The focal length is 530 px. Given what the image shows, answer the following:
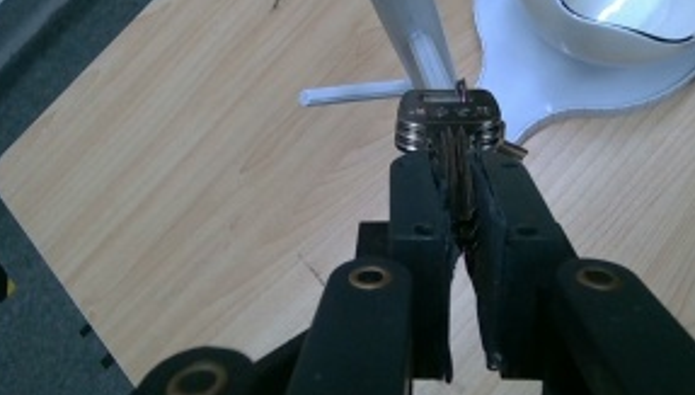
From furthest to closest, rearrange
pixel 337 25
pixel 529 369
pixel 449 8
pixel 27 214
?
1. pixel 27 214
2. pixel 337 25
3. pixel 449 8
4. pixel 529 369

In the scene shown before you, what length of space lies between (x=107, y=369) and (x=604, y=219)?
3.579 feet

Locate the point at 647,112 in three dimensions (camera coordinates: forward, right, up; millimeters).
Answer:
(325, 198, 56)

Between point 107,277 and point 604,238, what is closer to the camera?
point 604,238

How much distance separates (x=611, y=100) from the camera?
1.055 feet

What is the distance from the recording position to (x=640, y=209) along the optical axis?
31.6cm

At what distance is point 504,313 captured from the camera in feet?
0.268

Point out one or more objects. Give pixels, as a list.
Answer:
- keys (449, 117)

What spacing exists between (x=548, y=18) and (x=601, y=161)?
106mm

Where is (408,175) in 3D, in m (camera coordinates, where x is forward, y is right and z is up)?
(0.103, 0.012, 0.004)

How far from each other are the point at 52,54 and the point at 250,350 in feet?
3.946

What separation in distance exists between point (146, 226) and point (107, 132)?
0.092 meters

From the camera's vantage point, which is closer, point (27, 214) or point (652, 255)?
point (652, 255)

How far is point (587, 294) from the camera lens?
0.068 m

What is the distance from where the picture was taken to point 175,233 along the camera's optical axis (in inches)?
16.22

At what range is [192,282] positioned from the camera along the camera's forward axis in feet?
1.312

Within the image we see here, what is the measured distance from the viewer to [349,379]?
2.31 inches

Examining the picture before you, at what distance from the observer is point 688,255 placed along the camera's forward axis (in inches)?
11.91
